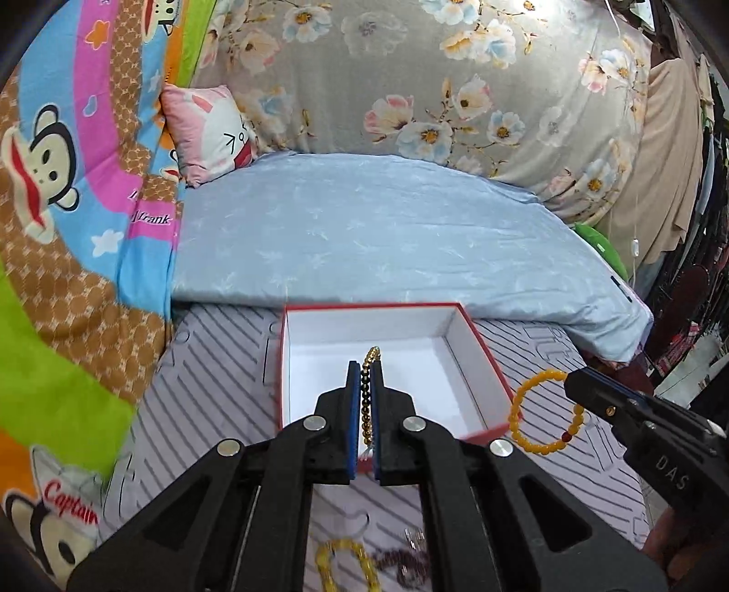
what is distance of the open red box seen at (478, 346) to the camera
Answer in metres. That's 0.321 metres.
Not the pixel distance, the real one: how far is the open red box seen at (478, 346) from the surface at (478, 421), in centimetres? About 9.4 centimetres.
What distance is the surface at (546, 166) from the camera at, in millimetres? About 929 millimetres from the camera.
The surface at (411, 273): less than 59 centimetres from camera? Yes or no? Yes
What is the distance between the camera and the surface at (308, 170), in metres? Around 0.846 metres.
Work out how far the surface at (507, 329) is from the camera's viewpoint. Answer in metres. Roughly 0.428 metres.
